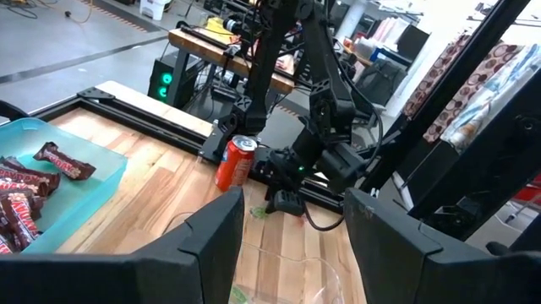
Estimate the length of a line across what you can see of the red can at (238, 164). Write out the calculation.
Actual size ~ 6.2 cm
Endpoints: (222, 159), (249, 168)
Size in pixels = sqrt((249 - 222)**2 + (168 - 159)**2) = 28 px
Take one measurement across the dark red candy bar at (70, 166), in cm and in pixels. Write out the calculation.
Actual size ~ 9.1 cm
Endpoints: (40, 149), (89, 176)
Size in pixels = sqrt((89 - 40)**2 + (176 - 149)**2) = 56 px
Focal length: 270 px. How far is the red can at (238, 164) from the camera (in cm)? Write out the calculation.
Depth = focal length * actual size / size in pixels = 270 * 6.2 / 28 = 59.8 cm
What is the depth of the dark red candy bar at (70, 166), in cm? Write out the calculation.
Depth = focal length * actual size / size in pixels = 270 * 9.1 / 56 = 43.9 cm
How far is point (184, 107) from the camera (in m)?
2.281
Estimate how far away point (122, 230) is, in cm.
44.2
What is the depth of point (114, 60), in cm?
293.8
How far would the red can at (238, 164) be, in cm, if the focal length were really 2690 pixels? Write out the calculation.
Depth = focal length * actual size / size in pixels = 2690 * 6.2 / 28 = 595.6 cm
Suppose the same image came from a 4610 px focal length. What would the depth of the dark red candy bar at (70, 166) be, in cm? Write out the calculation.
Depth = focal length * actual size / size in pixels = 4610 * 9.1 / 56 = 749.1 cm
